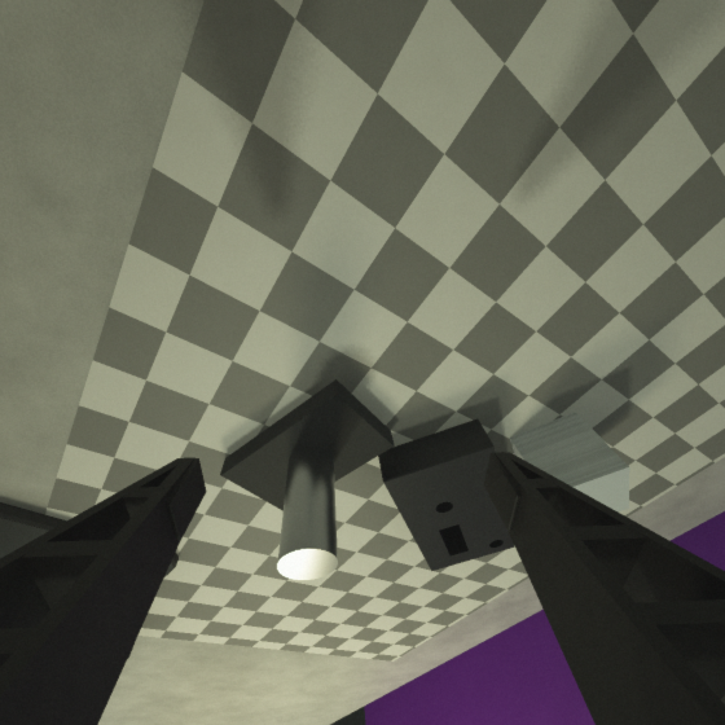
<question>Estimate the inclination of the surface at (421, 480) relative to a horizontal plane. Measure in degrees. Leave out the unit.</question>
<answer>0</answer>
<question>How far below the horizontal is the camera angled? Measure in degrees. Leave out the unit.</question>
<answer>57</answer>
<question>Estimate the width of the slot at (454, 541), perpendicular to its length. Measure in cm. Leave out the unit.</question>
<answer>1.5</answer>
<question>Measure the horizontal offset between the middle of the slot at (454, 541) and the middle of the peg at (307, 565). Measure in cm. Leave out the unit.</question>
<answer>13.0</answer>
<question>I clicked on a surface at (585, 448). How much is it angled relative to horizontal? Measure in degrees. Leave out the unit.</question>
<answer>90</answer>
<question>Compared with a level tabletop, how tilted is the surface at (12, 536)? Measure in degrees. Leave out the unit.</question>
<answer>0</answer>
